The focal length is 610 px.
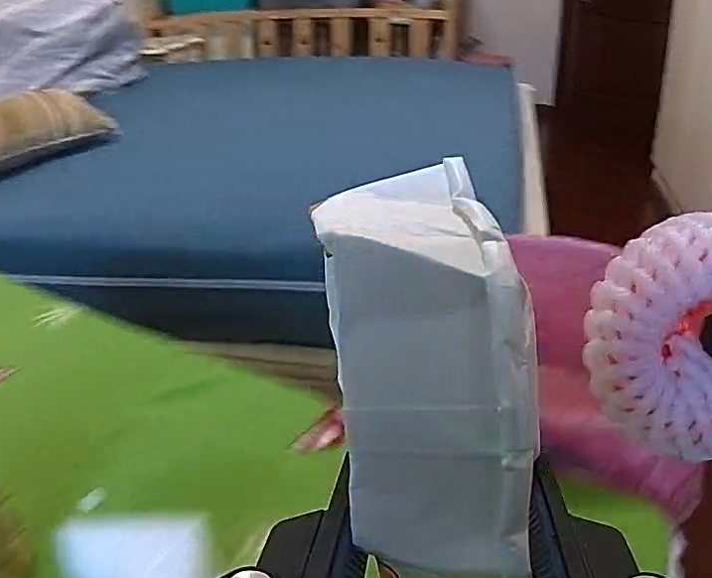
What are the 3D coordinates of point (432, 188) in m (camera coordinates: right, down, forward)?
(0.013, -0.017, 0.104)

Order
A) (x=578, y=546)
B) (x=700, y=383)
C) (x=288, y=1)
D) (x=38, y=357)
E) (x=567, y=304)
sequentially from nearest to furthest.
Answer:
(x=578, y=546) → (x=700, y=383) → (x=38, y=357) → (x=567, y=304) → (x=288, y=1)

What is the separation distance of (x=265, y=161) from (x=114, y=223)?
1.046ft

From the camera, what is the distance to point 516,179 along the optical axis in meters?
1.056

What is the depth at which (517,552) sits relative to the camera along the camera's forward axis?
95 mm

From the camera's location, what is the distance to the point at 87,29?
1.772 metres

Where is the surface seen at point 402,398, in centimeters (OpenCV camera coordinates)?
(0.7, 1.7, 9.3)

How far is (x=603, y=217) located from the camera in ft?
7.755

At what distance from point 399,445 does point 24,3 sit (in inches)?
80.89

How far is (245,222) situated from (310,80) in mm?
1037

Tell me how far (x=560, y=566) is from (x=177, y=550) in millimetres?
164

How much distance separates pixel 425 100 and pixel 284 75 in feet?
1.778

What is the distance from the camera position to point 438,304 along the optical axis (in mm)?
91

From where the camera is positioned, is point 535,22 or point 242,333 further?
point 535,22

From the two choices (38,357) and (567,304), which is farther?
(567,304)

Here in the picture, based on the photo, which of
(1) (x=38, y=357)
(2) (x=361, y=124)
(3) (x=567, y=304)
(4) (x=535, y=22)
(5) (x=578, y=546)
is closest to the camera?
(5) (x=578, y=546)

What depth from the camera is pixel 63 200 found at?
1001 millimetres

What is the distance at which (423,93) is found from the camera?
1.610 metres

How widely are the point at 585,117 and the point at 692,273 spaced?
12.399 ft

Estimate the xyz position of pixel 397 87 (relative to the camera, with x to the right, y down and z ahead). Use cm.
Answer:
(10.5, -56.2, 164.9)

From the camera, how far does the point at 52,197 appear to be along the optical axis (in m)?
1.019

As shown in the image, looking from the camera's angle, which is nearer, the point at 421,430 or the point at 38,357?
the point at 421,430

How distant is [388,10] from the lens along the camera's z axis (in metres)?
2.904
